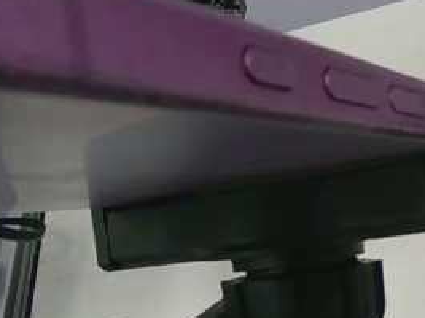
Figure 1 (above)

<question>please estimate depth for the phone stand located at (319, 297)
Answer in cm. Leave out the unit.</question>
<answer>11.1</answer>
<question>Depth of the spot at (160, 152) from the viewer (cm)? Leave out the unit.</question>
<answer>7.1</answer>
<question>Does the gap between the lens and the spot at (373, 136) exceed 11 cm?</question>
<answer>No.</answer>
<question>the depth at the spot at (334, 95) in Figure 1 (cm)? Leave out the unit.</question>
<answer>6.7</answer>
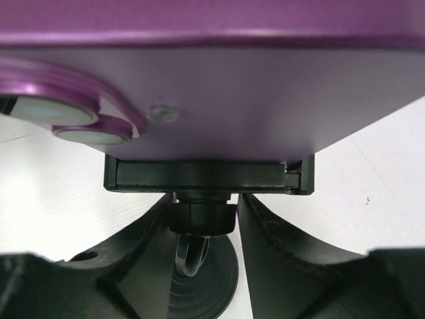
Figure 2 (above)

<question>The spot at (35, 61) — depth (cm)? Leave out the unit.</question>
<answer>4.4</answer>
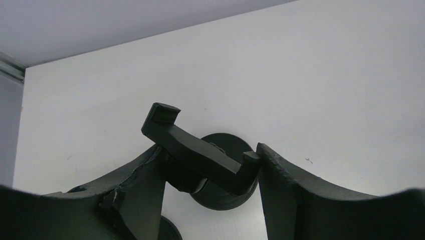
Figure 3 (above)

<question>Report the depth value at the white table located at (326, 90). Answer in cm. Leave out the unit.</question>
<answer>35.2</answer>
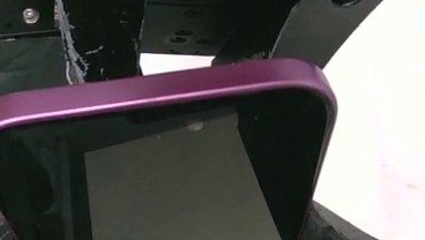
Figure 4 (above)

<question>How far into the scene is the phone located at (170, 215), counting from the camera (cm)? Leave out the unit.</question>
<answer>10.8</answer>
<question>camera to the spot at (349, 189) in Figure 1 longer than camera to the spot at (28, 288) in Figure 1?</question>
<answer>No.</answer>
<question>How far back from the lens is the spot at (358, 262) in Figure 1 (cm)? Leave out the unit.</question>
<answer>11.3</answer>
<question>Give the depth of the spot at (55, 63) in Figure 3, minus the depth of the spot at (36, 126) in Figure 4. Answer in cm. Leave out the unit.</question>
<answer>37.4</answer>
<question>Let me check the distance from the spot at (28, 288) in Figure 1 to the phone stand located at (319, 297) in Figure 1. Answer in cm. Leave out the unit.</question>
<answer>36.2</answer>
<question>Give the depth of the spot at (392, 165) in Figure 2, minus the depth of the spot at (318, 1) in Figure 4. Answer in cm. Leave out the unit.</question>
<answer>26.8</answer>
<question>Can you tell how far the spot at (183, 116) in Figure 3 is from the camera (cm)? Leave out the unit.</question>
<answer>37.4</answer>
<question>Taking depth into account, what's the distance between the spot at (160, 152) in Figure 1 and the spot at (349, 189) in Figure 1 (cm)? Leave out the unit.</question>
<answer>3.8</answer>
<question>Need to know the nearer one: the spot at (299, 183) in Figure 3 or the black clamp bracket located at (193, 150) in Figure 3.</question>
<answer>spot at (299, 183) in Figure 3</answer>
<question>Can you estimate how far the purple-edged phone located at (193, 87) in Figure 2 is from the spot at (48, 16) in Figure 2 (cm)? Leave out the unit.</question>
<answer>2.4</answer>
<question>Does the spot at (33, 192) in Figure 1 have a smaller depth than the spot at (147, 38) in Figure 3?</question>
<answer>Yes.</answer>
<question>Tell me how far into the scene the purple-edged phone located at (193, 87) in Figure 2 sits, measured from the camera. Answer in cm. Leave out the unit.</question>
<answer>5.2</answer>
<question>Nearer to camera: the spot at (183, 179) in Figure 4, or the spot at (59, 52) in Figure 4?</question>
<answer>spot at (183, 179) in Figure 4</answer>
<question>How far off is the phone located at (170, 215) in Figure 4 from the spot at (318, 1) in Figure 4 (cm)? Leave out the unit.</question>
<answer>6.0</answer>
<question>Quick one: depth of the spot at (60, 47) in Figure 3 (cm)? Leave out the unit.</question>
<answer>44.1</answer>
